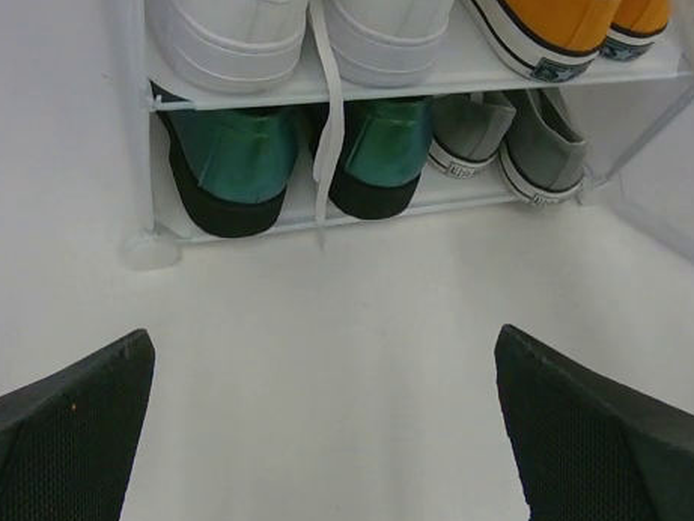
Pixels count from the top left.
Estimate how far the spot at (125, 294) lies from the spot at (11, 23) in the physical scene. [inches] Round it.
Somewhere around 11 inches.
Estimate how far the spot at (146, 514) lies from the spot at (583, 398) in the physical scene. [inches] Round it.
Somewhere around 13 inches.
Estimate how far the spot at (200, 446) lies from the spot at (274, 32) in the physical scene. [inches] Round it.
Somewhere around 10 inches.
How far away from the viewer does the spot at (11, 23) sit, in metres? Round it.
The camera is 0.50 metres from the spot at (11, 23).
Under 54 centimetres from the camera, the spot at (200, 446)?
Yep
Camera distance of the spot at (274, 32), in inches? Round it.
Close to 11 inches.
